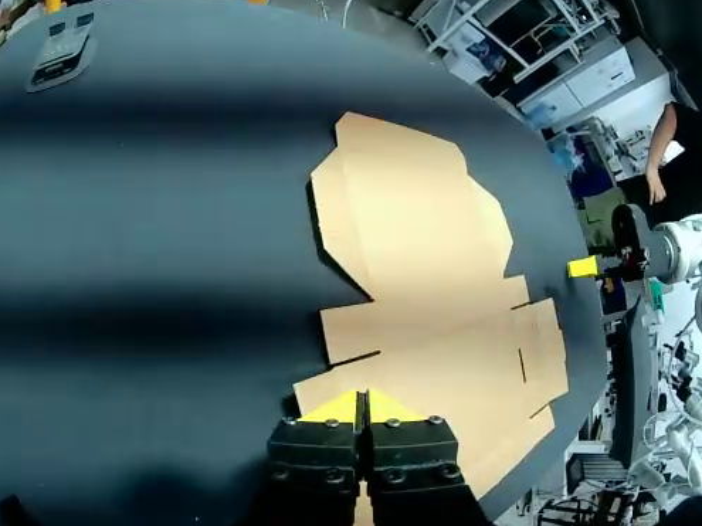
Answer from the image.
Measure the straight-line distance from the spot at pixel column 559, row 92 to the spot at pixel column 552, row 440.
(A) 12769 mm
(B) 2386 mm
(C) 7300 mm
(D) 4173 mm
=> (D) 4173 mm
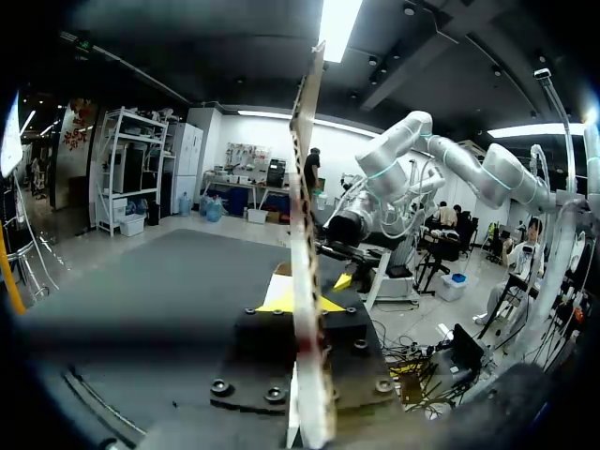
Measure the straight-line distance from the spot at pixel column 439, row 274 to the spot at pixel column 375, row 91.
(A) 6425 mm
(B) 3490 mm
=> (B) 3490 mm
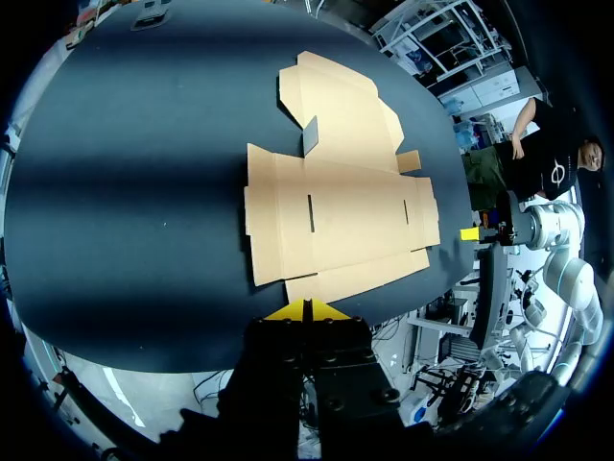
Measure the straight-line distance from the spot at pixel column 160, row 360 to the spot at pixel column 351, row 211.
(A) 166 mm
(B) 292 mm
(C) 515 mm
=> (B) 292 mm
